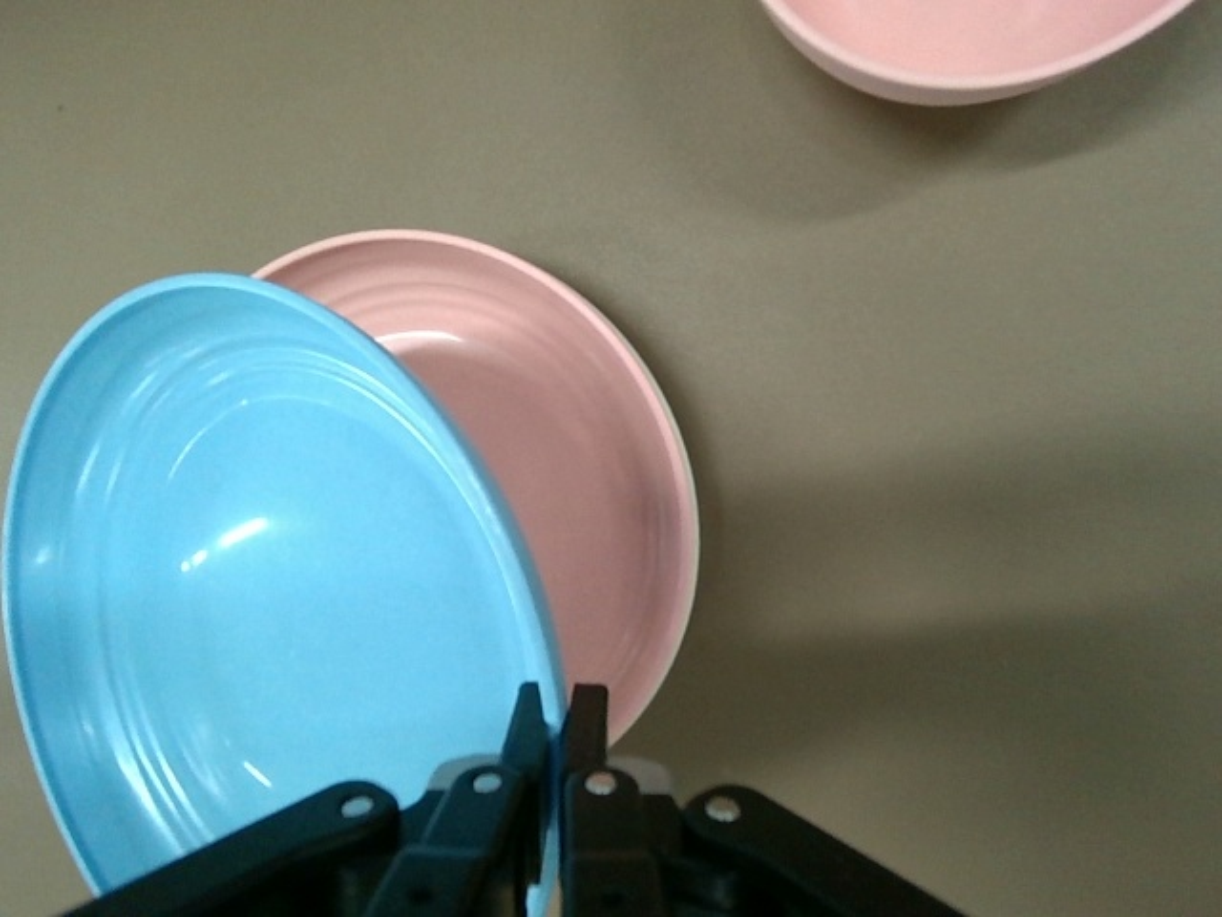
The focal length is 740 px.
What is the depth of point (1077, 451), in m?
0.231
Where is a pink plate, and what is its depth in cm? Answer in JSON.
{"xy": [545, 386], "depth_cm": 25.2}
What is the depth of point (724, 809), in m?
0.108
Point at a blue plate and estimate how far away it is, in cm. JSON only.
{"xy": [273, 597], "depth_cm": 16.8}
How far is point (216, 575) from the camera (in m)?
0.169
